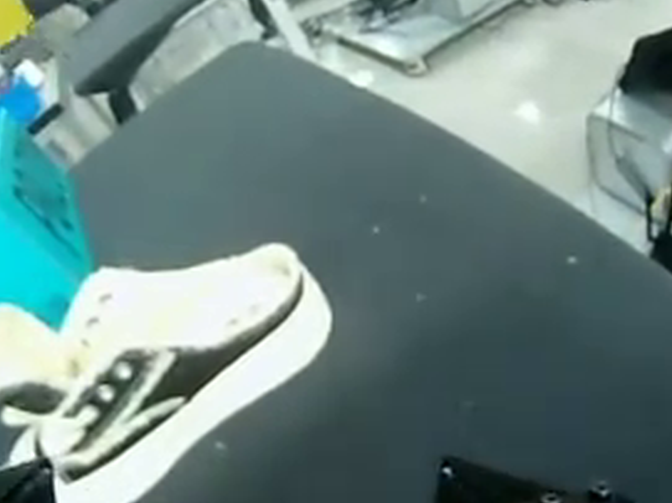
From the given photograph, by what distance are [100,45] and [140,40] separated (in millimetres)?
326

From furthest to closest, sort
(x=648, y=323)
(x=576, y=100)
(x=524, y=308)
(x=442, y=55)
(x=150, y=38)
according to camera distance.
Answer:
(x=442, y=55), (x=576, y=100), (x=150, y=38), (x=524, y=308), (x=648, y=323)

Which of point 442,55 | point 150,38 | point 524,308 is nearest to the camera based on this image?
point 524,308

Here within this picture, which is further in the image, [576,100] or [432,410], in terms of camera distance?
[576,100]

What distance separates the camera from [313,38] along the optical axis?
8.225 ft

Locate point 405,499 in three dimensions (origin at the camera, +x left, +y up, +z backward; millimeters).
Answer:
(-40, -126, -249)

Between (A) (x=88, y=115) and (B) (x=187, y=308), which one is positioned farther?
(A) (x=88, y=115)

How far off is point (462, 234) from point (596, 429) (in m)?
0.162

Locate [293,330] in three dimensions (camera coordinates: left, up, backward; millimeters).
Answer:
(25, -48, -318)

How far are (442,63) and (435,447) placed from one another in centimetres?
188.2

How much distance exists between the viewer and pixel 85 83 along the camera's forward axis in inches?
48.21

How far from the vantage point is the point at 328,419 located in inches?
11.76

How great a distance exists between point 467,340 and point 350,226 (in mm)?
141

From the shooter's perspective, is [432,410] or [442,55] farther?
[442,55]

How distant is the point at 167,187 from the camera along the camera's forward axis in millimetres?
568

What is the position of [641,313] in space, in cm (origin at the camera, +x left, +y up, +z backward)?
(-17.5, -3.1, -26.1)

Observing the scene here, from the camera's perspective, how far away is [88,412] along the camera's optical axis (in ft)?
0.872

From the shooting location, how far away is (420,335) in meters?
0.313

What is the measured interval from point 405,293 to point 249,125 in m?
0.334

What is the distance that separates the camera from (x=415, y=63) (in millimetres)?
1878

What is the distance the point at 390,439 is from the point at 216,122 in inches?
18.70

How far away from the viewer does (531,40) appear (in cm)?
178.8

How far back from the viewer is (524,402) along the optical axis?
0.258 meters
